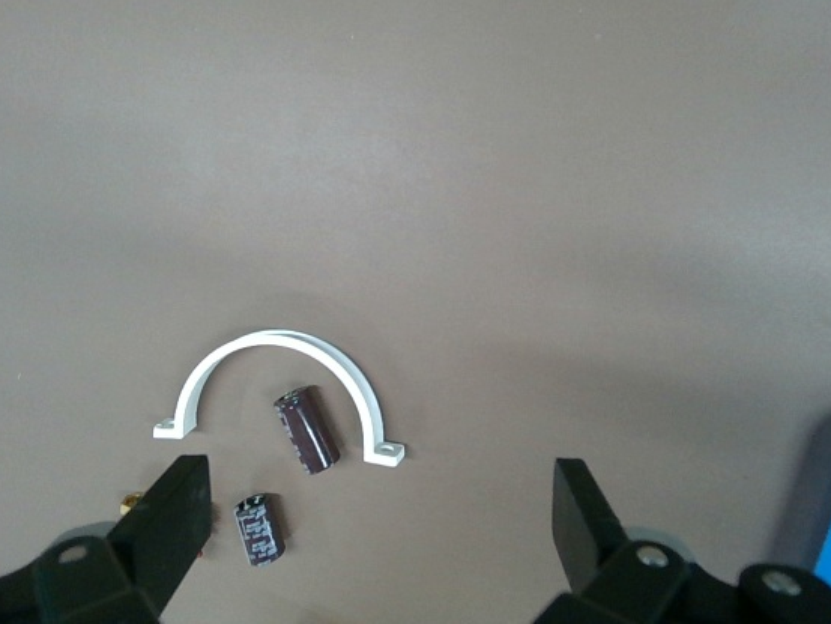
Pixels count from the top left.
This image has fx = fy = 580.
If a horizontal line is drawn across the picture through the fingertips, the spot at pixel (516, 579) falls below it.
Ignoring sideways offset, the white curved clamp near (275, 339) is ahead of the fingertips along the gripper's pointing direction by 28 centimeters.
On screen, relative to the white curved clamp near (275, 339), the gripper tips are lower.
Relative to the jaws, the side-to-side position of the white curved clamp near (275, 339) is 10 centimeters left.
